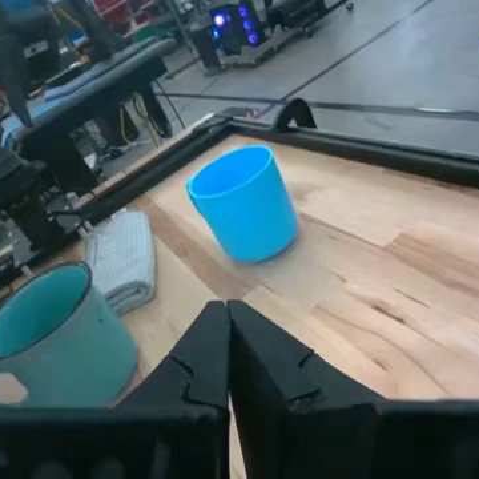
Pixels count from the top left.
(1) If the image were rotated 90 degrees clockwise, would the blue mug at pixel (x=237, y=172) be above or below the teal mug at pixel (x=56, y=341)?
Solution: Below
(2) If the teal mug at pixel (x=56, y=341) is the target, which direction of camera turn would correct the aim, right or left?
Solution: Left
